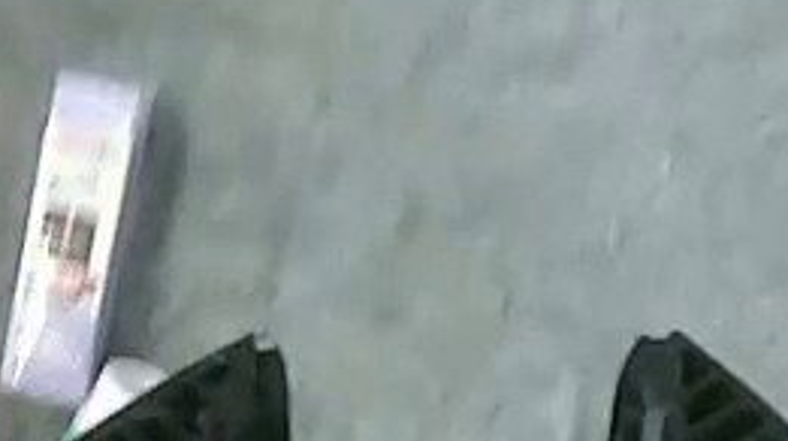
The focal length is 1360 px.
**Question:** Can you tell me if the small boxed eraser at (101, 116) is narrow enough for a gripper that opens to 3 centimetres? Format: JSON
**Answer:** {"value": true}

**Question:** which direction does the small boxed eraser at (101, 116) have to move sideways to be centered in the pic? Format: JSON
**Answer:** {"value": "right"}

